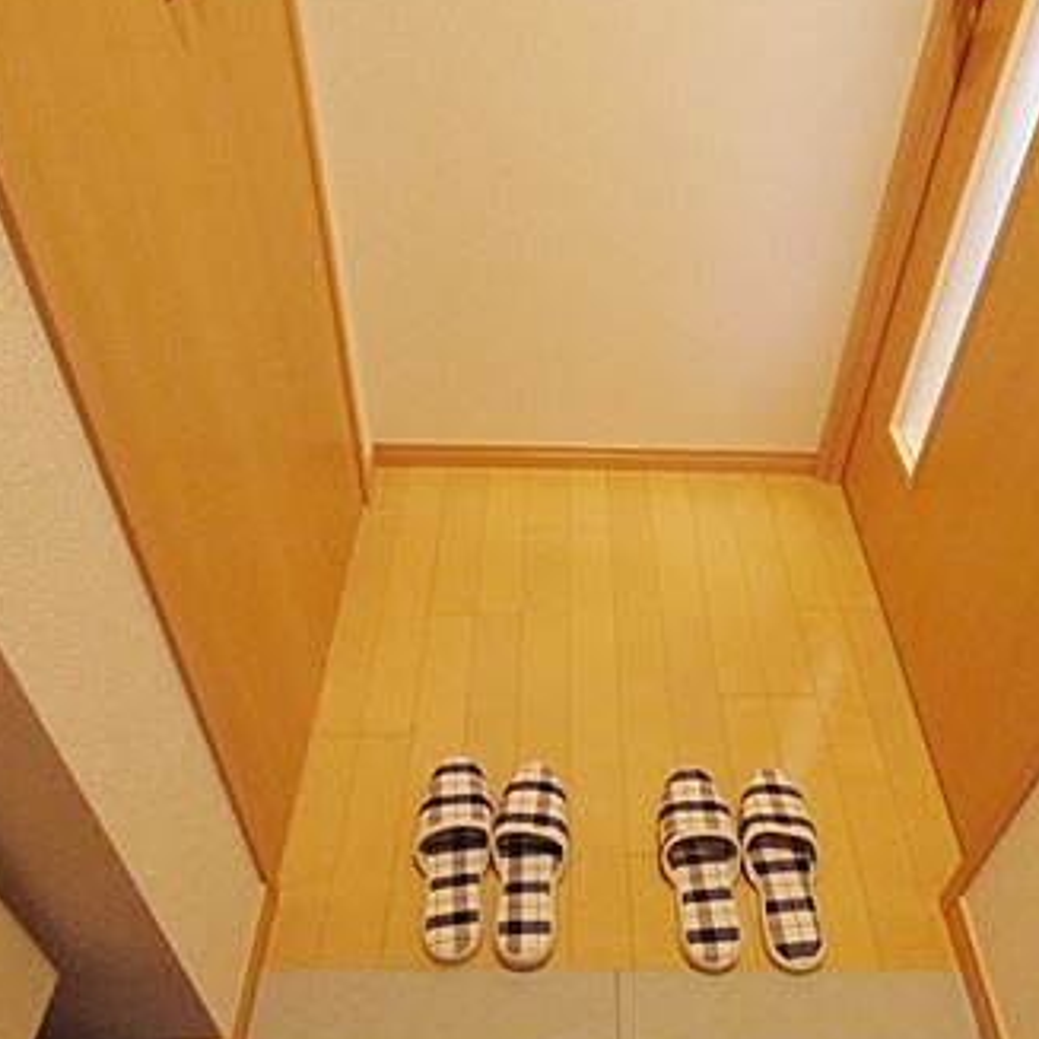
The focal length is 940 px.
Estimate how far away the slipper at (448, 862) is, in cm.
120.7
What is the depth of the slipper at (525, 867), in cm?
120.5
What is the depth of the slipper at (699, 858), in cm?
120.7
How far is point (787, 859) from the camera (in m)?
1.18
